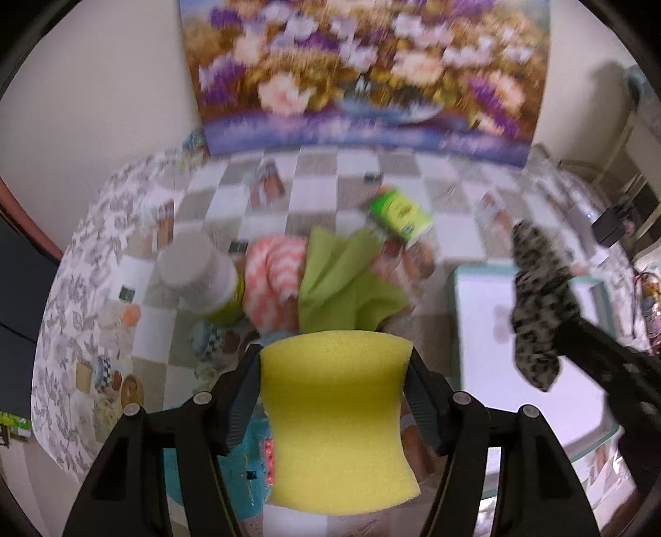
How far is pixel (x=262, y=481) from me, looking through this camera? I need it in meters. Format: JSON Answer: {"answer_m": 0.122}
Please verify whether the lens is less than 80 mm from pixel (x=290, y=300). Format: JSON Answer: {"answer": false}
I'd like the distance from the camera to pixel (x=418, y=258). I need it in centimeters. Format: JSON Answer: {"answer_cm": 27.2}
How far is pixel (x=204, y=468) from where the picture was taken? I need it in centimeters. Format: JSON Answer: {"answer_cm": 4.6}
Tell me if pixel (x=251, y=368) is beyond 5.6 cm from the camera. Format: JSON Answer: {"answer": true}
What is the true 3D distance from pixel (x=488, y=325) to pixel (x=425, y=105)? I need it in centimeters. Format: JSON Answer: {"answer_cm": 32.6}
